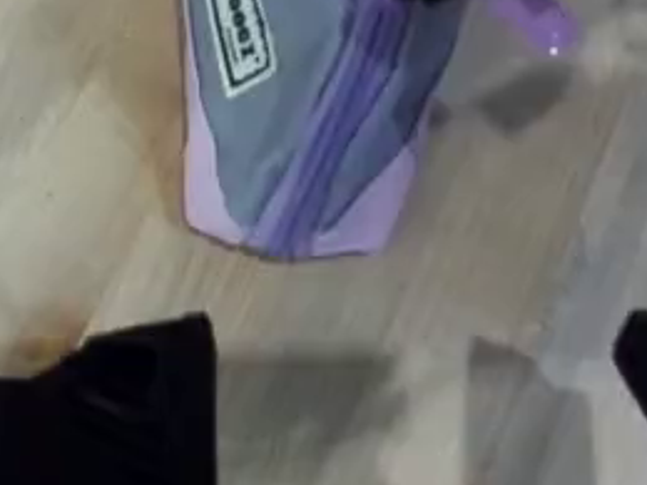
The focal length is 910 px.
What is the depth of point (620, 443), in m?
0.306
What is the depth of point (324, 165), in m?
0.250
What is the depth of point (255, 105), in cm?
25.9
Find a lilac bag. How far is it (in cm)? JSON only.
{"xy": [314, 55], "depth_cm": 23.8}
